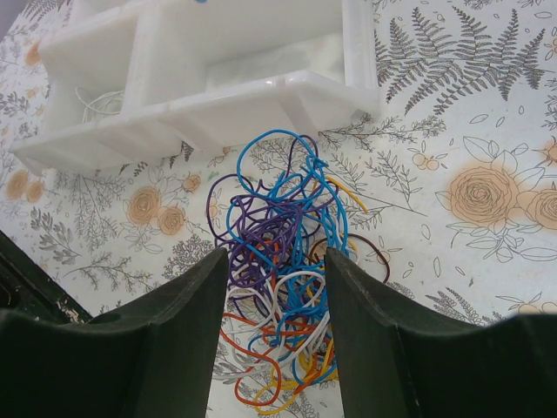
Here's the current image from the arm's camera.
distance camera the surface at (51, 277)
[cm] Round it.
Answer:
It's about 35 centimeters away.
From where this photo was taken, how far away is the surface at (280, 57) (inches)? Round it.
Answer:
13 inches from the camera.
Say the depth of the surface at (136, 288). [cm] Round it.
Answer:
Looks like 31 centimeters.
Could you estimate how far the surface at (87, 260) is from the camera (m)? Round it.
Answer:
0.34 meters or so.
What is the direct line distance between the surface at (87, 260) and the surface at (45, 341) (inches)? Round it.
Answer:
Roughly 14 inches in a straight line.
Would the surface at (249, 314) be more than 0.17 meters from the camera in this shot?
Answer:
yes
